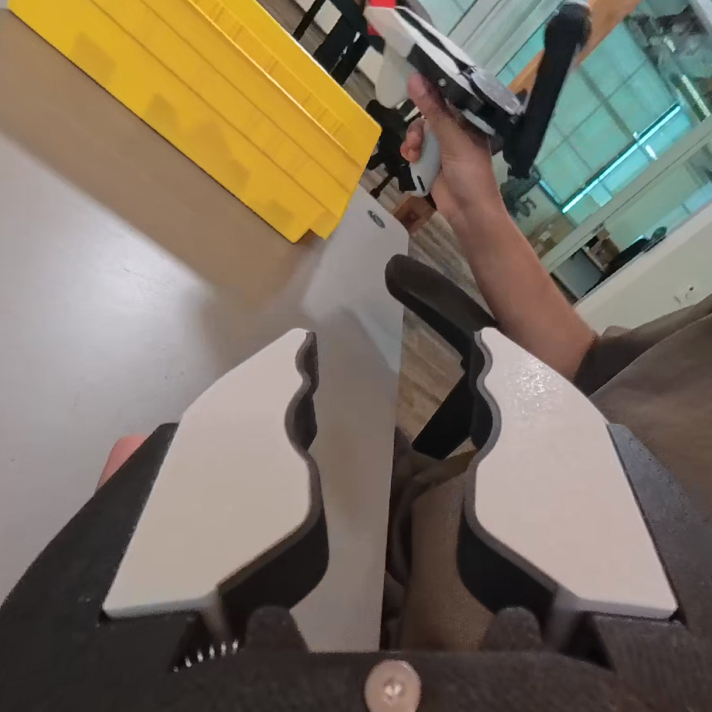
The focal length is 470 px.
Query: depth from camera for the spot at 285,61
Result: 548 mm
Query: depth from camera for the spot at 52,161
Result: 315 mm
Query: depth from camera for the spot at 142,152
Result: 389 mm
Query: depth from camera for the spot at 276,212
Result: 443 mm
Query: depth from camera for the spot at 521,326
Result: 452 mm
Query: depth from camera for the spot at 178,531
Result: 73 mm
